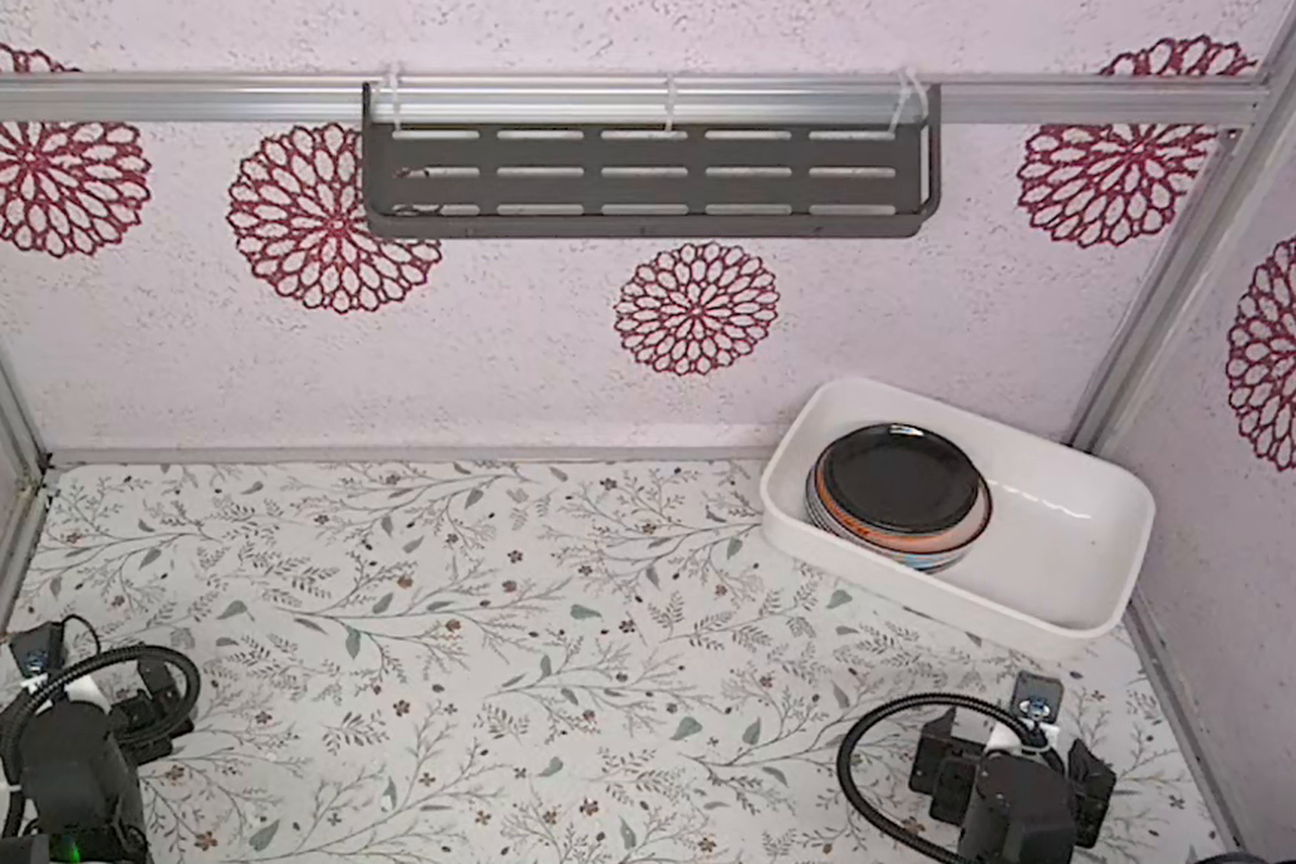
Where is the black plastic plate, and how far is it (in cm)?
(899, 475), 113.9 cm
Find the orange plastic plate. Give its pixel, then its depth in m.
(979, 513), 1.119 m
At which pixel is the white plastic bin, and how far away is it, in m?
(1068, 542), 1.161 m
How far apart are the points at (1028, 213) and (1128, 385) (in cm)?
24.4
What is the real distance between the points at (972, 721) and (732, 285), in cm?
48.9
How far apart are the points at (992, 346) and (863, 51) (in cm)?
38.1
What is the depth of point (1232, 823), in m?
1.01
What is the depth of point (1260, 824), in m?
1.00
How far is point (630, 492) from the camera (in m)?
1.22
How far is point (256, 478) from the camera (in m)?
1.23
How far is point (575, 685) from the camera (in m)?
1.05
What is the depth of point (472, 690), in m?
1.05
